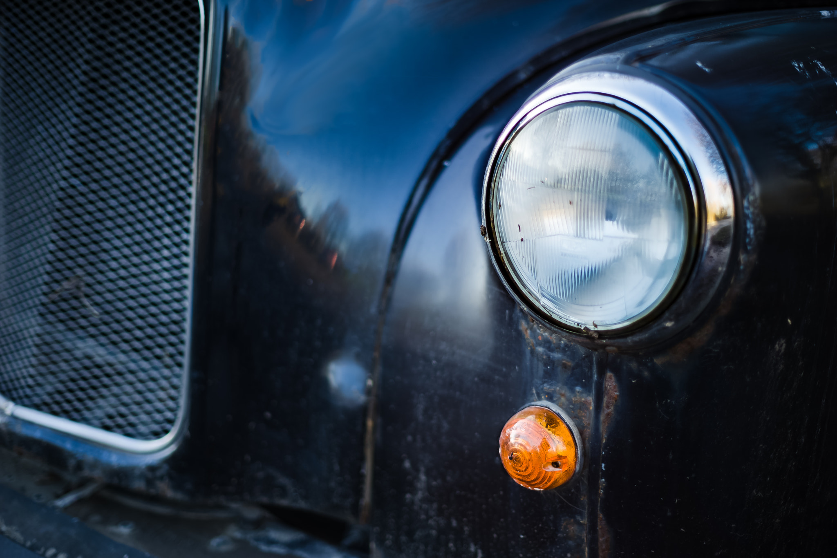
1. When you look at this photo, can you tell me which of the two, the orange turn signal lamp or the chrome headlight ring, is positioned farther away from the camera that took it?
The orange turn signal lamp
2. Which one is deeper in the image, the spot at pixel (745, 429) or the spot at pixel (282, 53)?
The spot at pixel (282, 53)
3. depth from camera for the headlight lens
(in inches)
Around 24.5in
4. What is the direct line distance between the headlight lens at pixel (591, 215) and the chrome headlight ring at pixel (693, 176) (inches)?
Around 3.0in
